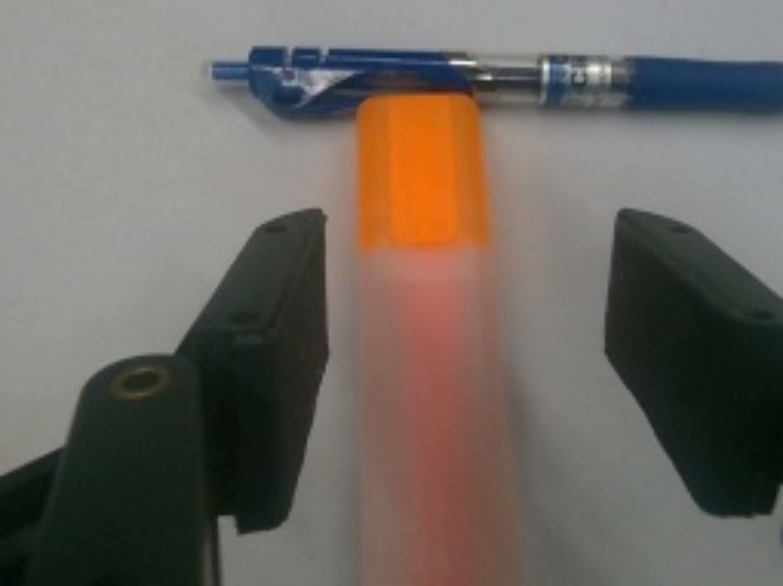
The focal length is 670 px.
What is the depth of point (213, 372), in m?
0.066
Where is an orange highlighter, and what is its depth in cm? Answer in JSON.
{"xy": [437, 504], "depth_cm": 10.9}
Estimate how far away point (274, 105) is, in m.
0.150
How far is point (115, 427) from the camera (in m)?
0.057
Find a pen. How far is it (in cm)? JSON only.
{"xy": [311, 84], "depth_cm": 14.9}
